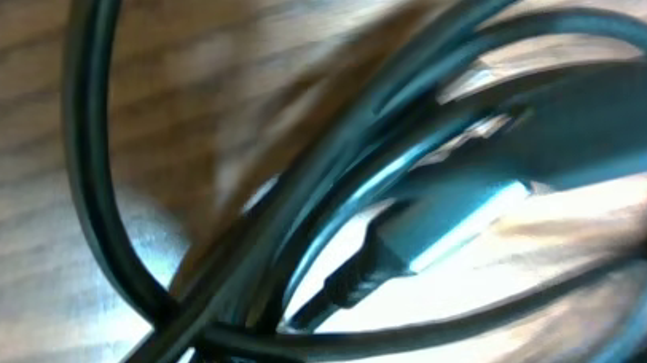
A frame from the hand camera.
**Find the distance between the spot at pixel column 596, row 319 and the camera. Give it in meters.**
0.130

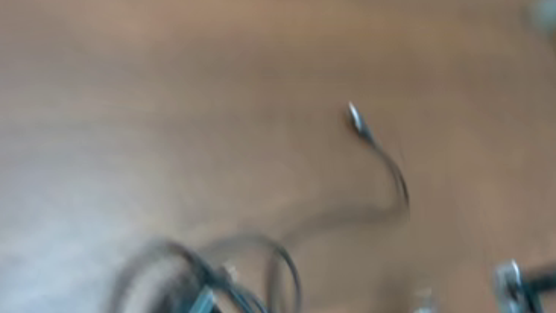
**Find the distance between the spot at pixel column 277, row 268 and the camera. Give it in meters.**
0.460

